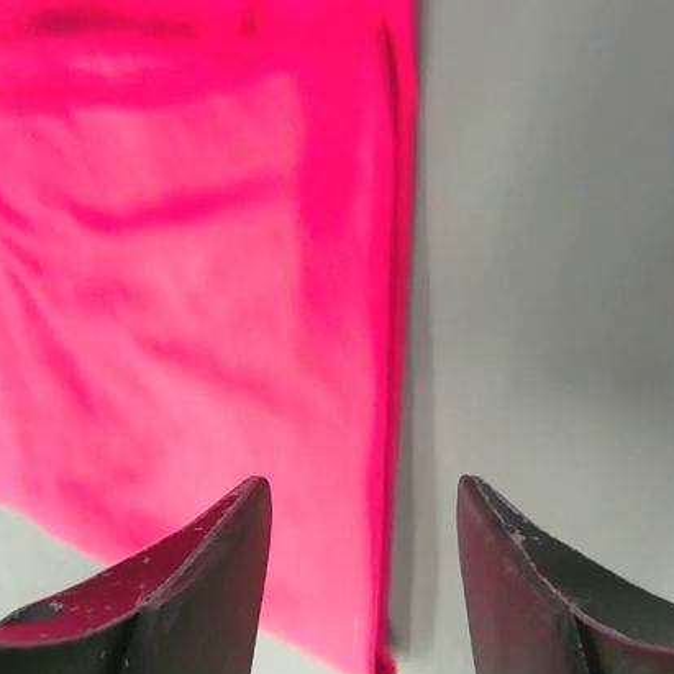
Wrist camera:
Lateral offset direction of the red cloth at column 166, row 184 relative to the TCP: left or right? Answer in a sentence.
In this image, the red cloth at column 166, row 184 sits on the gripper's left.
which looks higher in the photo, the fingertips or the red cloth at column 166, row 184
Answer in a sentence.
In the photo, the red cloth at column 166, row 184 appears higher than the fingertips.
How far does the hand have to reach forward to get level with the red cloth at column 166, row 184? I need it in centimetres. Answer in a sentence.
To be level with the red cloth at column 166, row 184, the gripper must still advance 9.7 centimetres.
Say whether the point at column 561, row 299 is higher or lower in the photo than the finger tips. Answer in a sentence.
In the photo, the point at column 561, row 299 appears higher than the finger tips.
